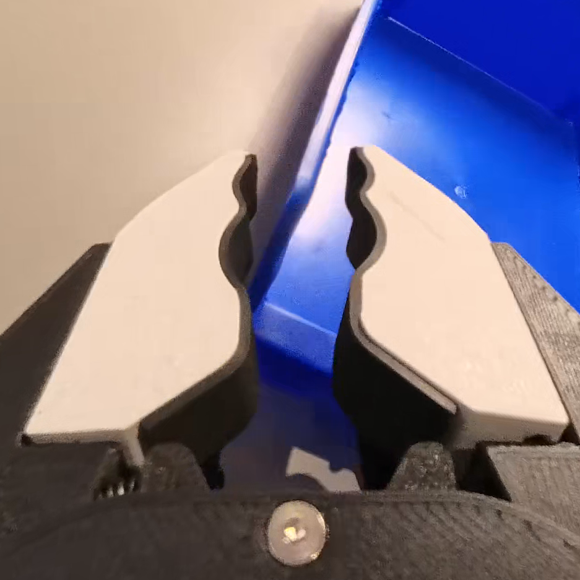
(1) Less than 6.8 cm between the lens and the spot at (76, 288)?
Options: Yes | No
Solution: No
(2) Need depth of the spot at (452, 233) from the camera.
Options: 13.7 cm | 19.8 cm | 9.5 cm
Solution: 9.5 cm
(3) From the camera, how far is the spot at (166, 138)?
Options: 22.0 cm | 10.2 cm
Solution: 22.0 cm
(4) Depth of the spot at (574, 346) from the viewer?
Options: 7.6 cm | 1.9 cm | 3.8 cm
Solution: 7.6 cm
(5) For this image, determine the depth of the spot at (551, 406).
Options: 11.7 cm | 6.9 cm
Solution: 6.9 cm
(6) Tell me which of the spot at (0, 478) and the spot at (282, 161) sits nearer to the lens.
Options: the spot at (282, 161) | the spot at (0, 478)
Solution: the spot at (0, 478)
